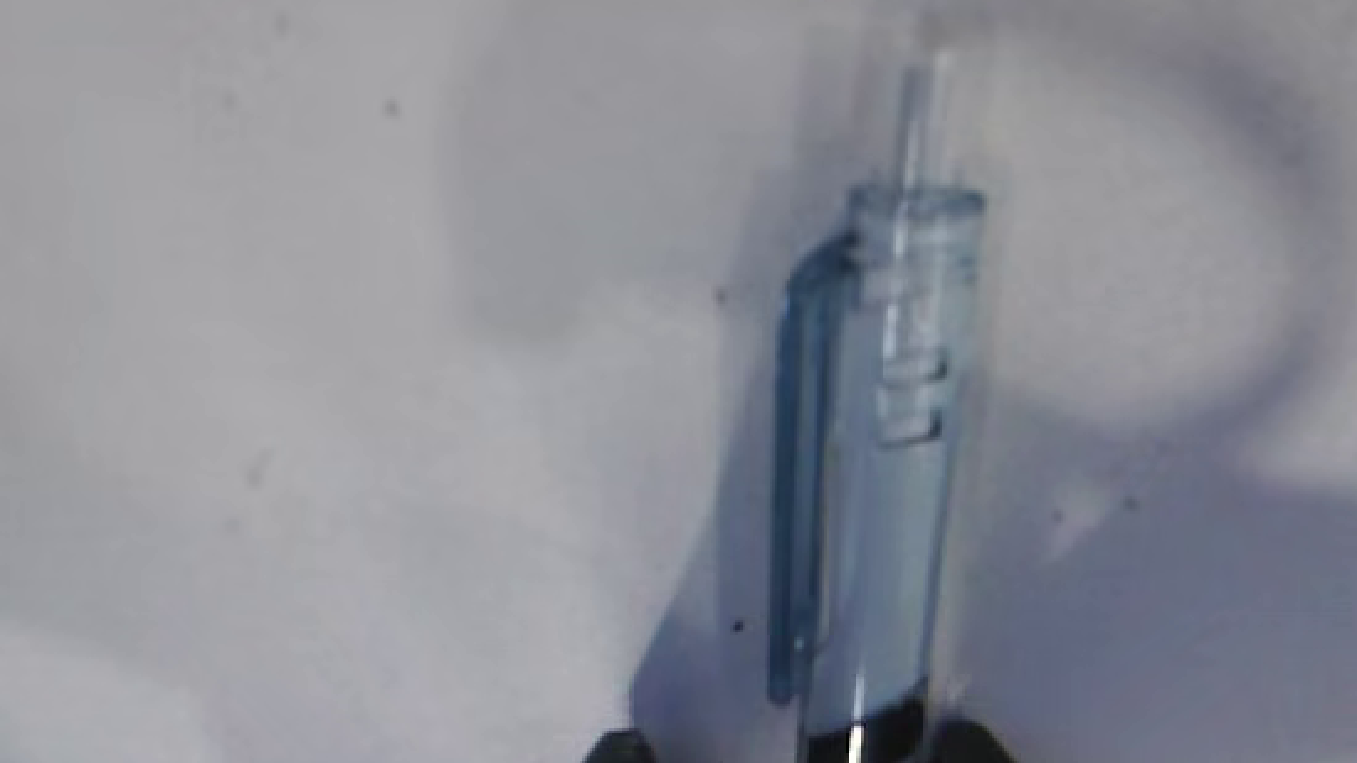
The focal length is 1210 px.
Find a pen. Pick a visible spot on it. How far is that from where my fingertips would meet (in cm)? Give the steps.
Where the fingertips would meet: pixel (782, 762), depth ≈ 12.1 cm
Pen: pixel (879, 302), depth ≈ 9.4 cm
Forward = object depth - fingertip depth = 9.4 - 12.1 = -2.7 cm
Right of the fingertips ≈ 0.8 cm
Down from the fingertips ≈ -4.1 cm
Total distance = √(forward² + right² + down²) = √((-2.7)² + 0.8² + (-4.1)²) = 5.0 cm
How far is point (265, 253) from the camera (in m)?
0.108
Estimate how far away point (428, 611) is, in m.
0.121
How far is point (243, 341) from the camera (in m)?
0.112
